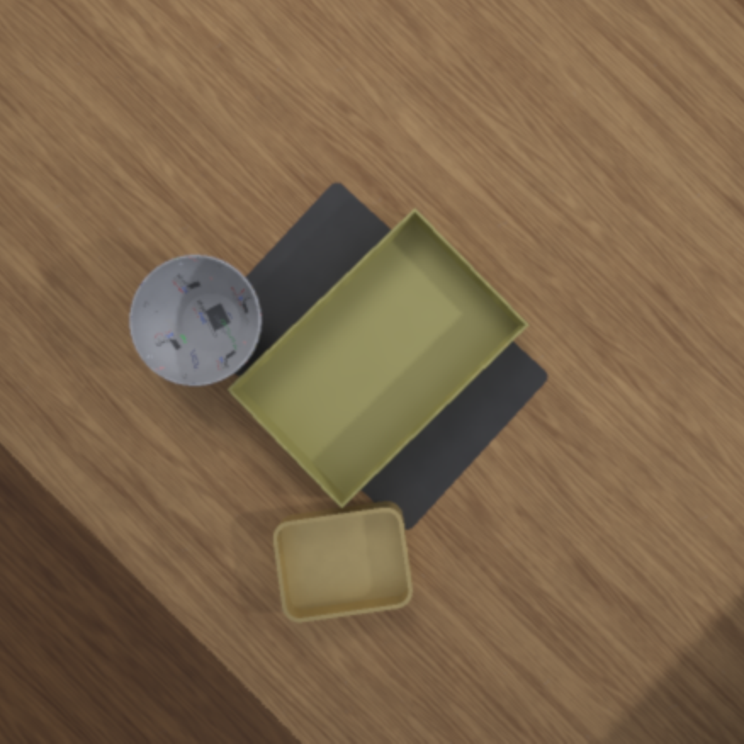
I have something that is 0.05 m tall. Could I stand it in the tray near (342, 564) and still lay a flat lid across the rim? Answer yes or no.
no
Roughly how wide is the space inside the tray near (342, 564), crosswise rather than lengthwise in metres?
0.12 m
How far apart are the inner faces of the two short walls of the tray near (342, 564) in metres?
0.16 m
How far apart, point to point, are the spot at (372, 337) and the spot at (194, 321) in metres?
0.24 m
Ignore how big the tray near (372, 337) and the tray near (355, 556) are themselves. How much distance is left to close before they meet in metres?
0.01 m
